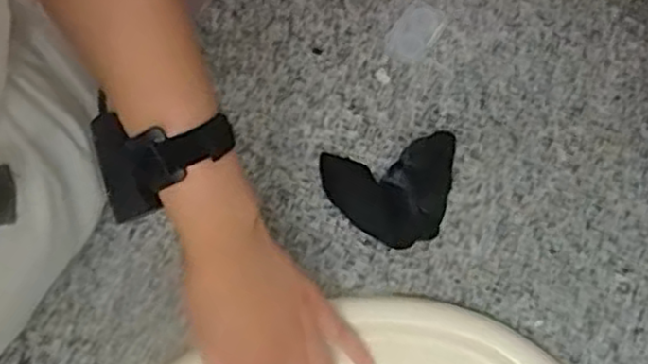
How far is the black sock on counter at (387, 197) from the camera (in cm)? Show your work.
Edges: (320, 181), (453, 181)
Actual size ~ 10.4 cm
Size in the image = 453 - 320 = 133 px
Focal length ~ 700 px
Depth = focal length * actual size / size in the image = 700 * 10.4 / 133 = 54.7 cm
